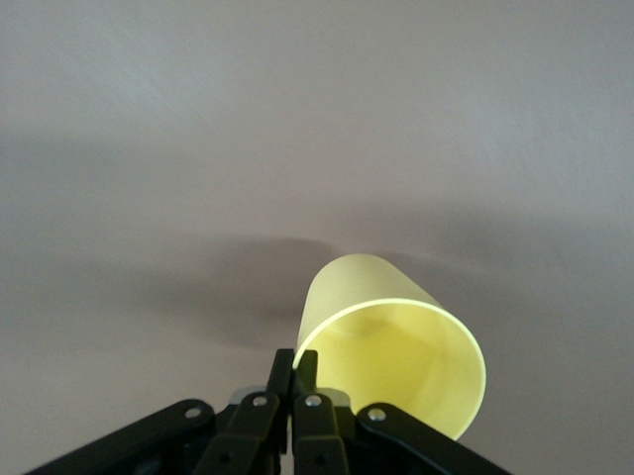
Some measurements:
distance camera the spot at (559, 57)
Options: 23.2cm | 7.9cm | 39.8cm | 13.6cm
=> 23.2cm
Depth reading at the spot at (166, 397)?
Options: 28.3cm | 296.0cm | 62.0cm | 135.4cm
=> 28.3cm
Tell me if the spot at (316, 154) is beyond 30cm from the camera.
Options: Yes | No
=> No
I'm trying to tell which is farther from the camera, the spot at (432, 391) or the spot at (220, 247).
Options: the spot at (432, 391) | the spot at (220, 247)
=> the spot at (220, 247)
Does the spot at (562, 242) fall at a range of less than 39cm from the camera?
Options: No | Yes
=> Yes
